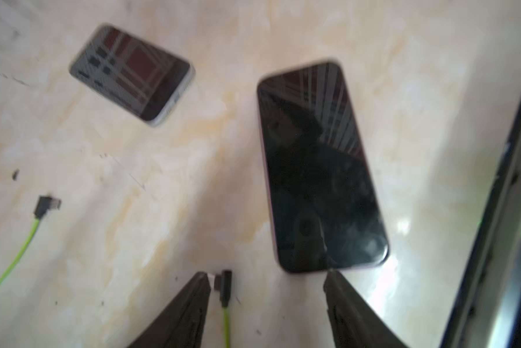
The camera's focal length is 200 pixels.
Relative to where the hand is now, is the small black plug seen at (48, 203) left or right? Answer in a sentence.
Relative to the end effector, the small black plug seen at (48, 203) falls on the left.
How far to the left or right of where the gripper is pointing is the phone seen at (133, 73)? Roughly is fine. Answer in a sentence.
The sideways correction needed to align the end effector with the phone seen at (133, 73) is 141 mm left.
